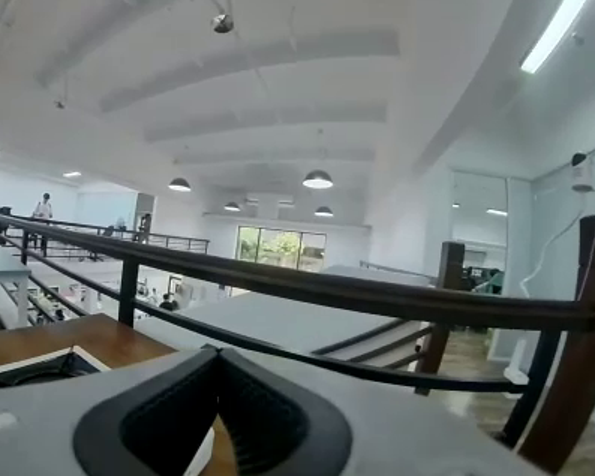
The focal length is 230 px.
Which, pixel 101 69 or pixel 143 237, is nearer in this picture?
pixel 101 69

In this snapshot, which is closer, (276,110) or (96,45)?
(96,45)

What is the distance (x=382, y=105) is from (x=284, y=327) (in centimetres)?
374.5

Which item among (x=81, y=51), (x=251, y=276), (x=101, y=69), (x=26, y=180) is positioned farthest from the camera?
(x=26, y=180)

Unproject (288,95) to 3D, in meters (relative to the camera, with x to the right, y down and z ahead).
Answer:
(-0.025, -2.322, 3.419)

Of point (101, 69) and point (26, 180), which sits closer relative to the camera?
point (101, 69)

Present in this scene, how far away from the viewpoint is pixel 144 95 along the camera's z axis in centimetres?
295.8

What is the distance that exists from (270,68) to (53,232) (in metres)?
3.347

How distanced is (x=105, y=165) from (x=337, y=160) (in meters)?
5.115

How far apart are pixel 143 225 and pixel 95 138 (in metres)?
2.232

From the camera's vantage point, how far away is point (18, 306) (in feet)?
1.943

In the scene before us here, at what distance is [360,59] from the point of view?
269.7 cm

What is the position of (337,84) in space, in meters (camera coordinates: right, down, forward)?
(0.742, -2.301, 3.213)

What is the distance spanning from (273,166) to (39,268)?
601.4 cm

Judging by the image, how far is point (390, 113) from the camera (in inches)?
144.07

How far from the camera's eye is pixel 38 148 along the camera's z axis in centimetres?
223.9

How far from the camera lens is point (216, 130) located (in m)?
4.105

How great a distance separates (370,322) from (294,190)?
4374mm

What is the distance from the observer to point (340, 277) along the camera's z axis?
579mm

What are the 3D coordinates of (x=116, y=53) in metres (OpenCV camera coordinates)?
(-2.320, -2.748, 1.969)

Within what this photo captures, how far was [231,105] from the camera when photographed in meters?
3.637

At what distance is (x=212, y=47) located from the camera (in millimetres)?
2398

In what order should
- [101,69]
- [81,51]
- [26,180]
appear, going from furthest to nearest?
[26,180] > [101,69] > [81,51]
